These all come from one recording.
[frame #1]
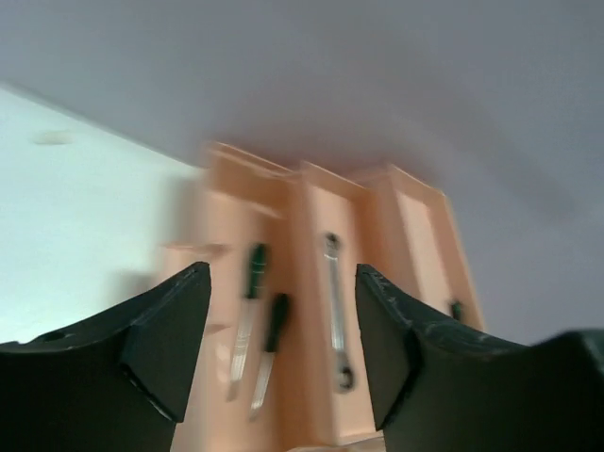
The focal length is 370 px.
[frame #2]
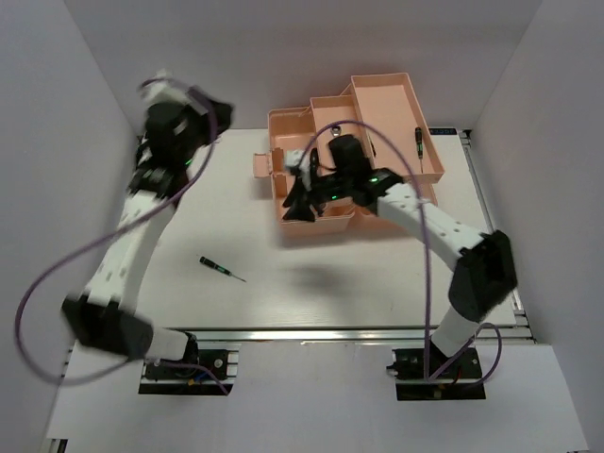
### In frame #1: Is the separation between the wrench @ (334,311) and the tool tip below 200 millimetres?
no

